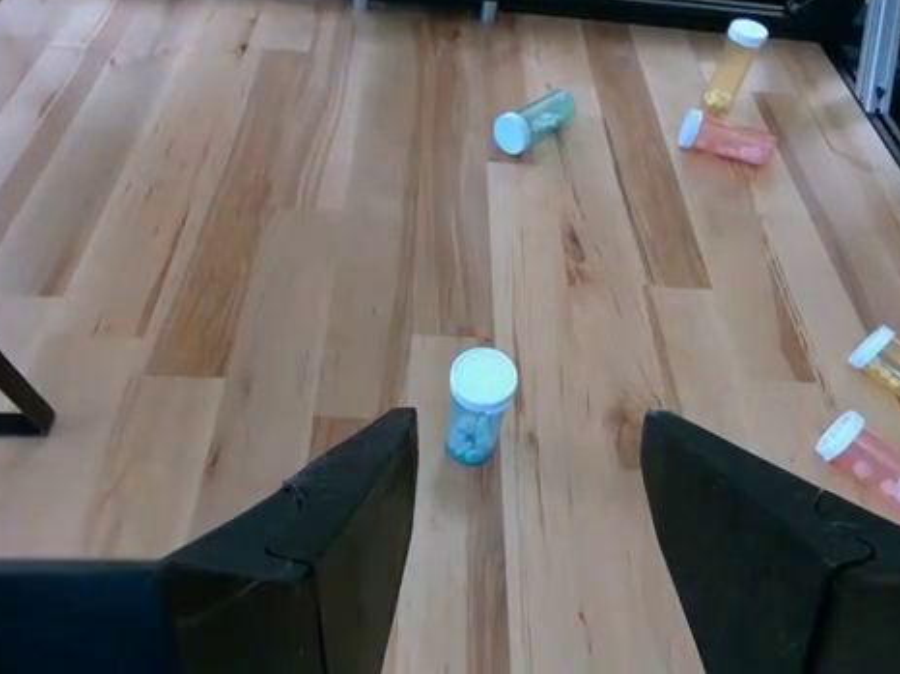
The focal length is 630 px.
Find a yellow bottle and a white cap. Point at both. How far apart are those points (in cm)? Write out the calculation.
Yellow bottle: pixel (748, 33), depth ≈ 43.4 cm
White cap: pixel (483, 367), depth ≈ 24.4 cm
Difference in the image plane ≈ 28.9 cm
Depth difference = 43.4 − 24.4 = 19.0 cm
Total distance = √(difference in the image plane² + depth difference²) = √(28.9² + 19.0²) = 34.6 cm
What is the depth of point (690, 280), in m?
0.369
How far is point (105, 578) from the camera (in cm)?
3.4
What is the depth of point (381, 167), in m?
0.397
